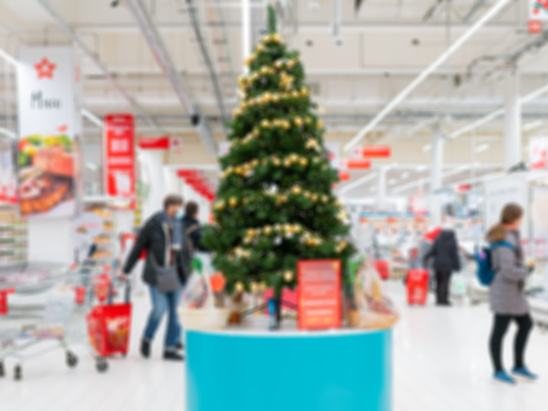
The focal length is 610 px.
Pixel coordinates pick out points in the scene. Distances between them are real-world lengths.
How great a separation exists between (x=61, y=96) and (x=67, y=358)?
15.8 ft

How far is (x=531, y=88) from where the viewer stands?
15546 millimetres

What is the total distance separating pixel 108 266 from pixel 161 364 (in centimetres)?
356

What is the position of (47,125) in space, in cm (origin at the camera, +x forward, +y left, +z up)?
(901, 335, 118)

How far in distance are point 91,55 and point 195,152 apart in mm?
12598

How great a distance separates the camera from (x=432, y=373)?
17.9ft

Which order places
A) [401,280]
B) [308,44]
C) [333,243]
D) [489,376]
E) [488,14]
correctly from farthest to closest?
[401,280]
[308,44]
[488,14]
[489,376]
[333,243]

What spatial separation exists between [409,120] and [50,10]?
42.0ft

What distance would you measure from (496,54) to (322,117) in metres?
6.21

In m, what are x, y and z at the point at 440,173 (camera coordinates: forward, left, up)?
(18.87, -5.14, 0.98)

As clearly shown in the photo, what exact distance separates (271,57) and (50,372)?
142 inches

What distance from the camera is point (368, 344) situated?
313cm

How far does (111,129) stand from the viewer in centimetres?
1419

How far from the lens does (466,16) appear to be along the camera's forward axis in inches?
375

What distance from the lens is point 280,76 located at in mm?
3578

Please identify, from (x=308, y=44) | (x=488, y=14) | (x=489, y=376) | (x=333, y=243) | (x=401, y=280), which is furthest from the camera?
(x=401, y=280)

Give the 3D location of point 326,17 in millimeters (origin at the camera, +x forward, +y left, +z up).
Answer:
(9963, -859, 3077)

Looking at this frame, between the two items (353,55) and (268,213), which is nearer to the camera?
(268,213)

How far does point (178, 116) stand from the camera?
711 inches

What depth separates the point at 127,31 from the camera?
395 inches

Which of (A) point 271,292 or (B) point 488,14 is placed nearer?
(A) point 271,292

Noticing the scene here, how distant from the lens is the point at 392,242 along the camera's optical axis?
1712 centimetres
